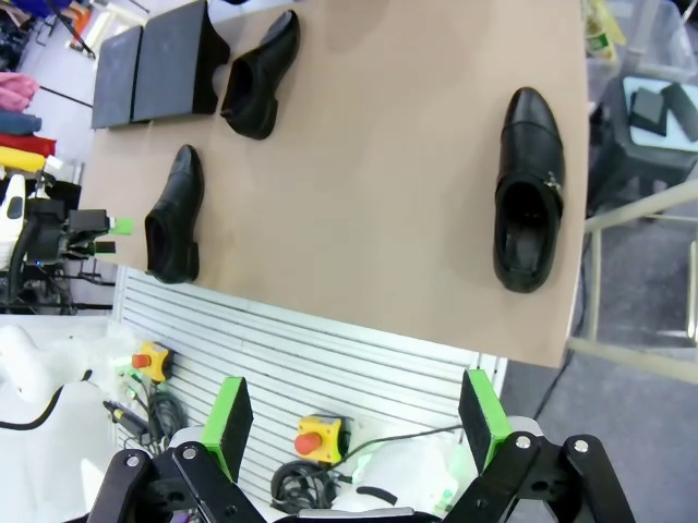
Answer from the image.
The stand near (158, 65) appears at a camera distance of 70.2 centimeters.
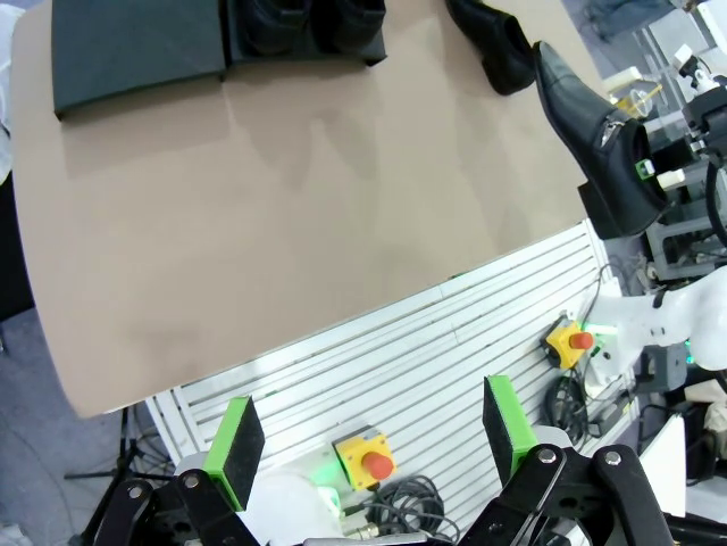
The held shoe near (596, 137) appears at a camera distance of 39.2 centimeters.
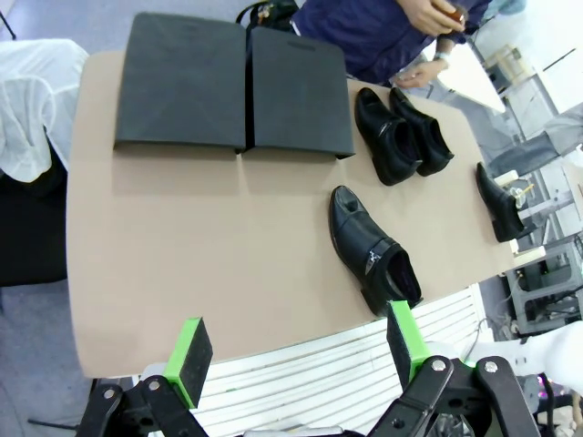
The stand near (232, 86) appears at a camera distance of 52.5 centimeters.
